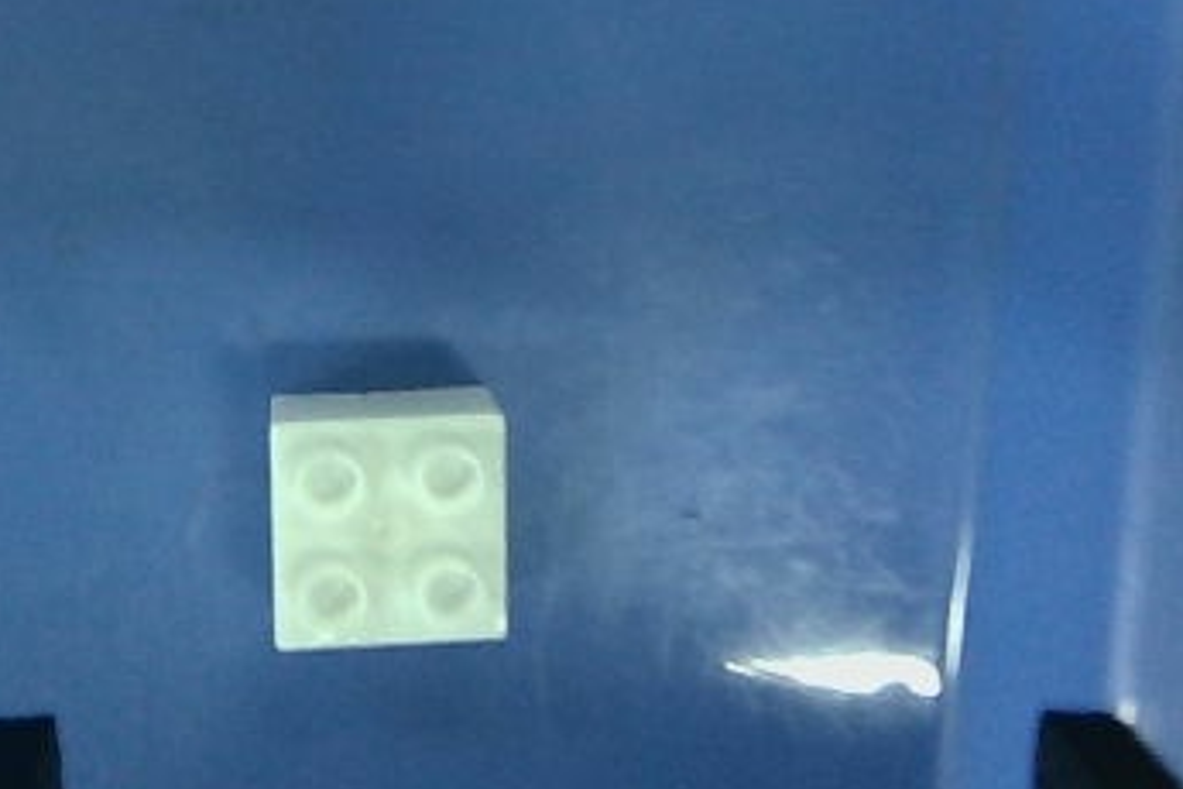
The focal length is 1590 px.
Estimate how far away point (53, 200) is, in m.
0.232
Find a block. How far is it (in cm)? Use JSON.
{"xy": [389, 481], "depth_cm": 21.8}
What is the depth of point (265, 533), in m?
0.238
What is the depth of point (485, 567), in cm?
22.0
